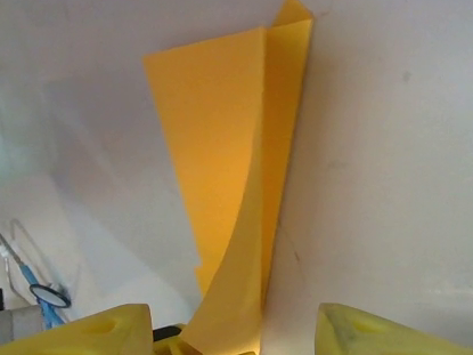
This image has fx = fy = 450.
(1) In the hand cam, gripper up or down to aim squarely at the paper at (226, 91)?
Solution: Up in the wrist-cam view.
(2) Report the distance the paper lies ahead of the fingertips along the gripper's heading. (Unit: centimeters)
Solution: Approximately 9.5 centimeters.
